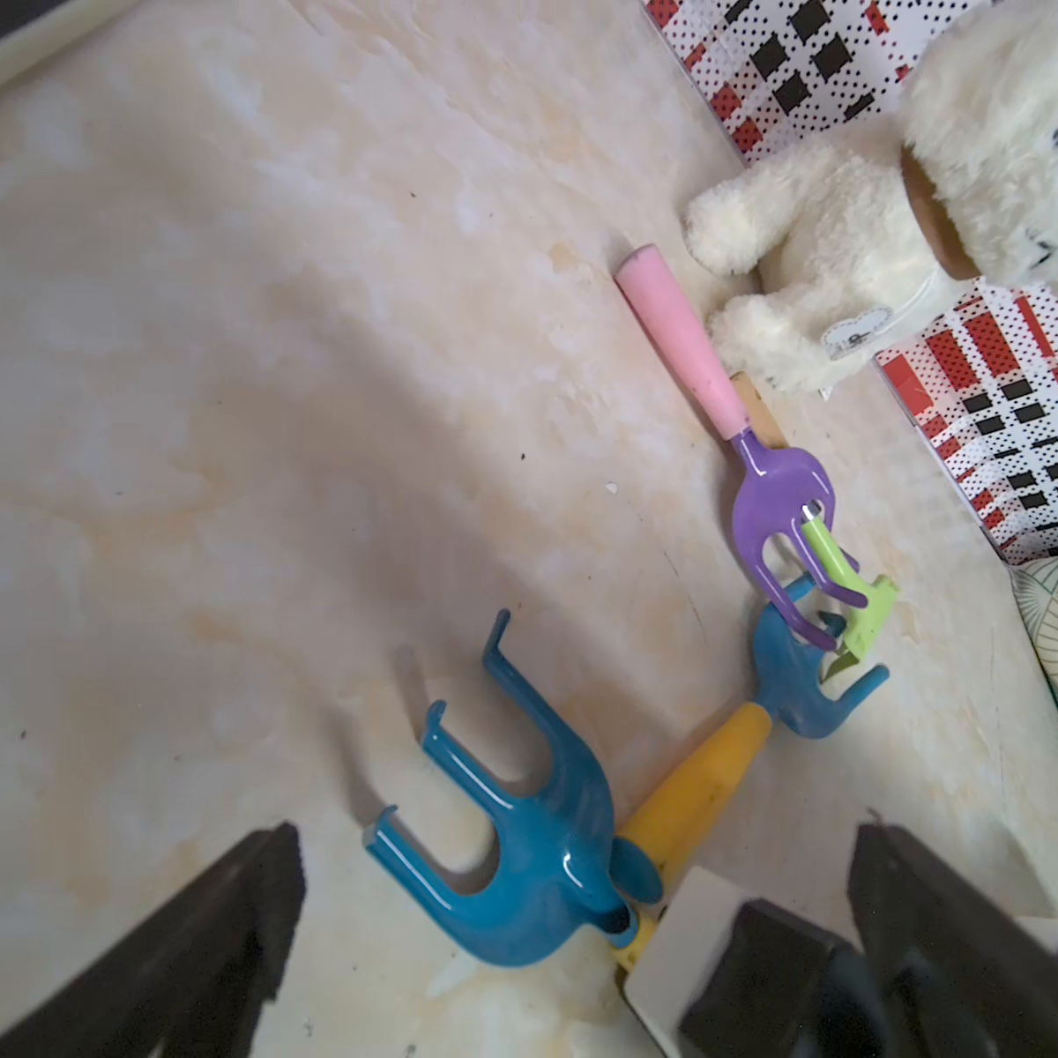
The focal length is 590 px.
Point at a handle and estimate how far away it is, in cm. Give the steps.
Pixel: (648, 284)
Endpoints: (631, 254), (736, 434)
Size in the image = √((736 − 631)² + (434 − 254)²) = 208 px
Real size ≈ 10.1 cm
Distance from the camera = focal length × real size ÷ size in the image = 590 × 10.1 ÷ 208 = 28.6 cm
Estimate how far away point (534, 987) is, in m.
0.196
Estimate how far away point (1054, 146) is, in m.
0.242
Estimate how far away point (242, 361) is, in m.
0.185
